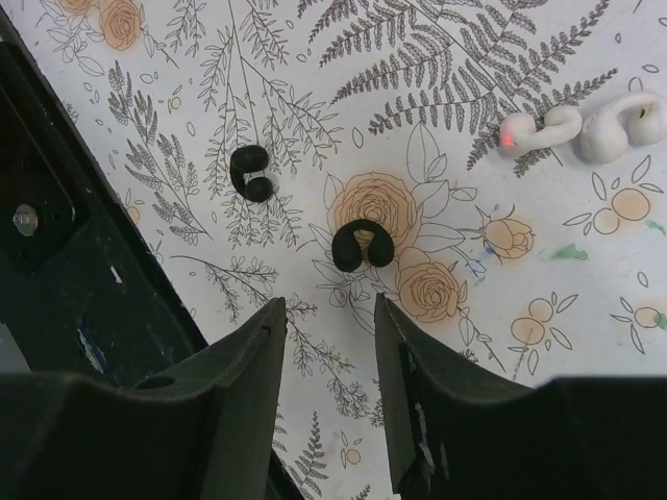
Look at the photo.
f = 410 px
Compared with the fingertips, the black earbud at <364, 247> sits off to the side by 0.6 inches to the right.
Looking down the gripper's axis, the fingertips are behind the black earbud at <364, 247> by 1.6 inches.
